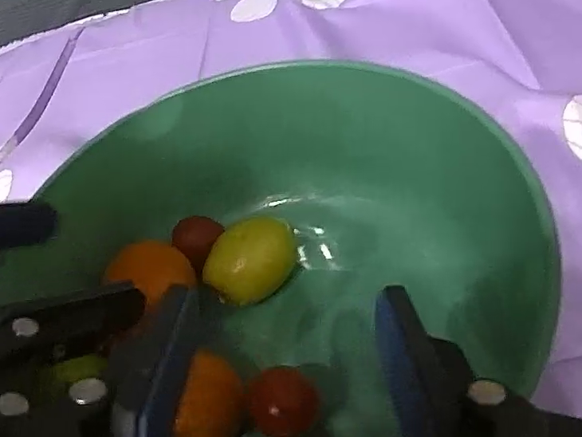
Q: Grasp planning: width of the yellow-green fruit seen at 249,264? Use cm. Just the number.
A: 4.3
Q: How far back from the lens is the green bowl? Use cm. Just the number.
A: 21.9
